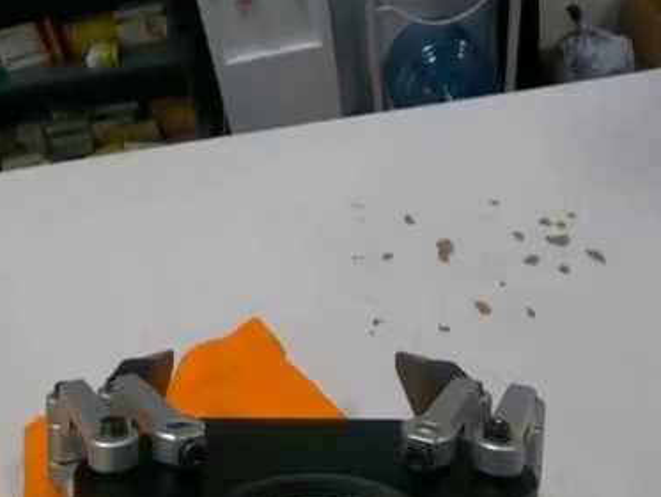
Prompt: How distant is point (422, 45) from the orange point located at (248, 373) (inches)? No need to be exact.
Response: approximately 54 inches

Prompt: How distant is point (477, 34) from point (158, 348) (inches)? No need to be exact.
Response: approximately 54 inches

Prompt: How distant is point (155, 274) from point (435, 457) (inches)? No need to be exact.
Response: approximately 9 inches

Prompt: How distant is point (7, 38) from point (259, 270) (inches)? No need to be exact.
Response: approximately 63 inches

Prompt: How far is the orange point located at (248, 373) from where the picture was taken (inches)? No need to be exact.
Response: approximately 10 inches

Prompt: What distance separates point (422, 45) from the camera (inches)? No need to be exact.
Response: approximately 59 inches

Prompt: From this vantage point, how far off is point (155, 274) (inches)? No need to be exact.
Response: approximately 13 inches

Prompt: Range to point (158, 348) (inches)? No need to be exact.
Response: approximately 11 inches

